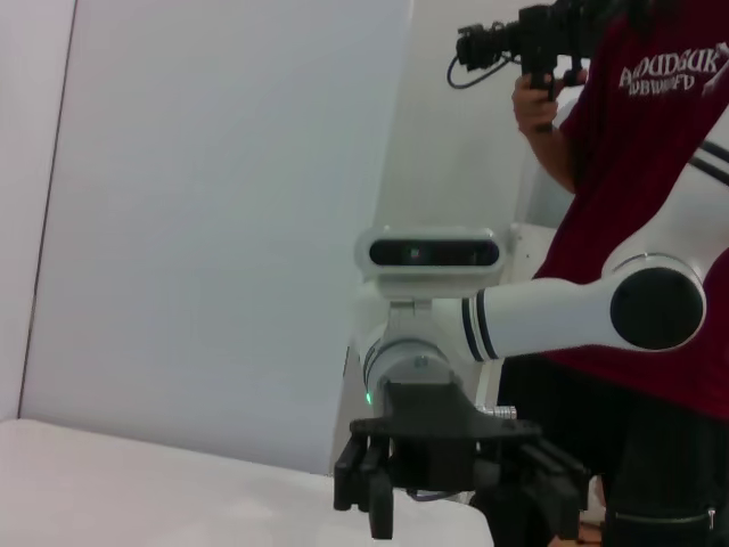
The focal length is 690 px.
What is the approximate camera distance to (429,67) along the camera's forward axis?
1.872 metres

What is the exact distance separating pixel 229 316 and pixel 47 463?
258 mm

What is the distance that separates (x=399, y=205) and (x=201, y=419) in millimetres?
1140

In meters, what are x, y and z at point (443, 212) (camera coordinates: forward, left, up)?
(1.916, -0.240, 0.177)

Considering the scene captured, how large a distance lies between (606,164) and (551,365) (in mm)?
328

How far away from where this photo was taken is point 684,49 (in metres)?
0.980

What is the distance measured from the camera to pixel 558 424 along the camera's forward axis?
1121mm

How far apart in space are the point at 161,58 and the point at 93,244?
24.0 cm

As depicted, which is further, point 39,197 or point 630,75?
point 630,75

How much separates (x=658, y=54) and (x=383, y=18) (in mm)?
436

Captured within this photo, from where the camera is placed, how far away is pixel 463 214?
6.286 feet

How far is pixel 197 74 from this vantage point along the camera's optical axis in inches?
33.27

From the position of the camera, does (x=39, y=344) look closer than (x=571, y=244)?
Yes

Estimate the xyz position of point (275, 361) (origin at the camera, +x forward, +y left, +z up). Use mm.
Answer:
(878, 104, -108)

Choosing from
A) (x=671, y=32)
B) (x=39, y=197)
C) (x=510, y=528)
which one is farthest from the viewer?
(x=510, y=528)

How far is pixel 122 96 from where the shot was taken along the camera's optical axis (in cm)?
84.4

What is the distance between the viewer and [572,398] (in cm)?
109.6

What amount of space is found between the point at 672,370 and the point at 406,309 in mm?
521

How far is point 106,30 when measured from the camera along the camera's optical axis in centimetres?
83.6

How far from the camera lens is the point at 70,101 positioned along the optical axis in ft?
2.763

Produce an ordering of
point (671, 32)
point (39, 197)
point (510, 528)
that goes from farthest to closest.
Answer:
1. point (510, 528)
2. point (671, 32)
3. point (39, 197)

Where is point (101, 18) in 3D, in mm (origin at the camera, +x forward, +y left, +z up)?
(835, 303, 307)

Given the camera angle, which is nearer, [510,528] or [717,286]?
[717,286]
